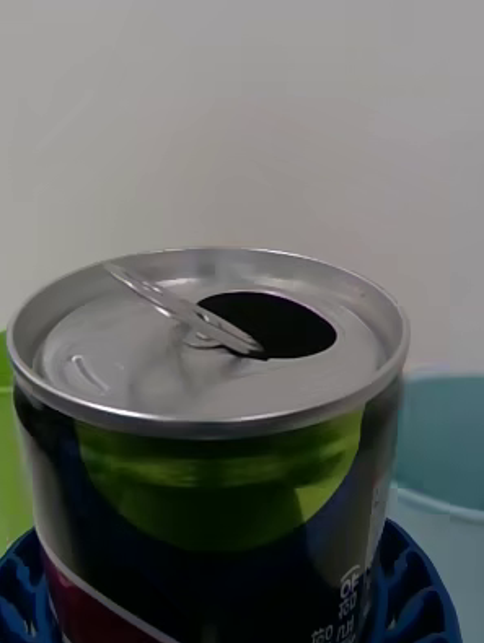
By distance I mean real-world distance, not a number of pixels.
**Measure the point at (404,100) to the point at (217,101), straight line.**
0.151 m

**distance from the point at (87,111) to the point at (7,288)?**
0.243 m

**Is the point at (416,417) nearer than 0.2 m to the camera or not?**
no

